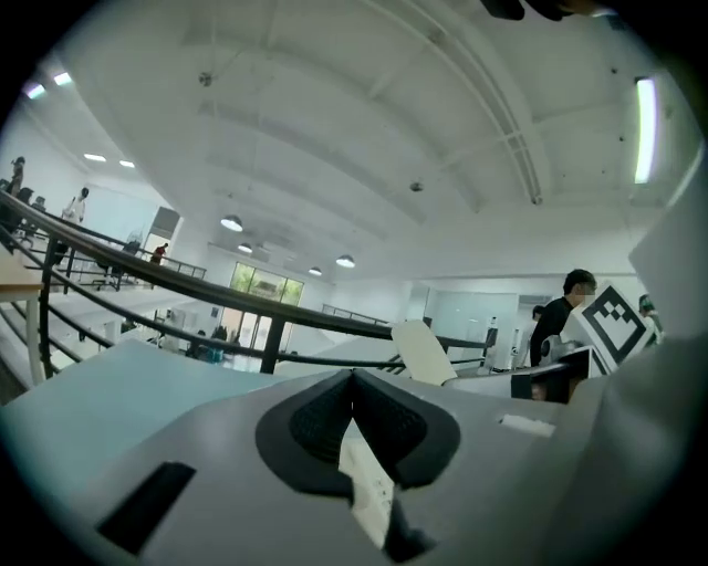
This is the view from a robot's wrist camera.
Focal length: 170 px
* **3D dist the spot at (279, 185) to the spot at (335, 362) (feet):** 15.0
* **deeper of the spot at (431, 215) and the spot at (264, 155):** spot at (431, 215)
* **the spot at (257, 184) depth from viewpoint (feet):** 12.2
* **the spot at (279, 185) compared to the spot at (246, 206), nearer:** spot at (279, 185)
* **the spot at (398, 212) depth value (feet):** 13.3
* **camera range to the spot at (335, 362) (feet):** 2.8
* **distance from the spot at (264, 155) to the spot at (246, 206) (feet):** 7.5
